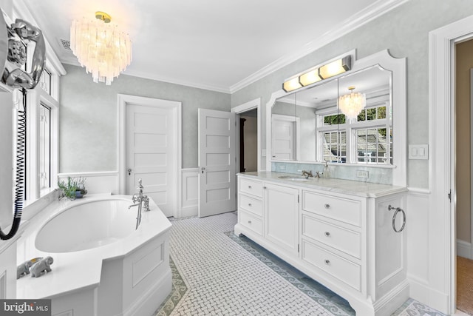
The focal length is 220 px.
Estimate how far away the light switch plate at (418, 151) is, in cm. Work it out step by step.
Edge pixels: (408, 152), (428, 152)
Physical size ≈ 15.8 cm
Apparent size = 428 − 408 = 20 px
Depth = focal length × physical size / apparent size = 220 × 15.8 / 20 = 173.8 cm
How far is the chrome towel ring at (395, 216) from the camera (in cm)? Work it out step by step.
Edge pixels: (390, 204), (397, 232)
Physical size ≈ 21.9 cm
Apparent size = √((397 − 390)² + (232 − 204)²) = 29 px
Depth = focal length × physical size / apparent size = 220 × 21.9 / 29 = 166.1 cm
